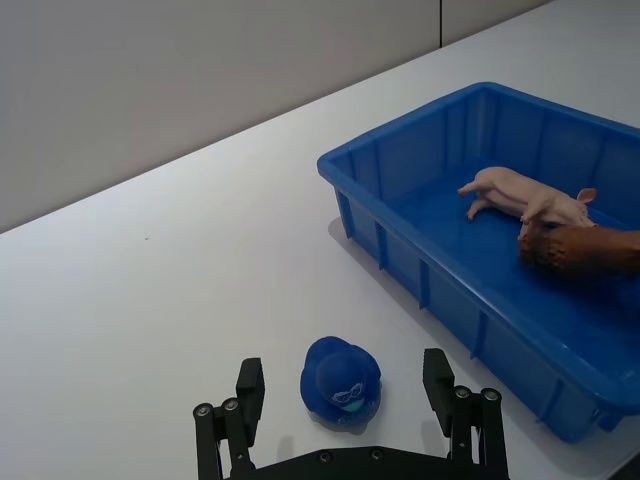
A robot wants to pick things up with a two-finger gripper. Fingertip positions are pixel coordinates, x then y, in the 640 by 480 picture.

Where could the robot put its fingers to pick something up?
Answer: [[283, 402], [397, 367]]

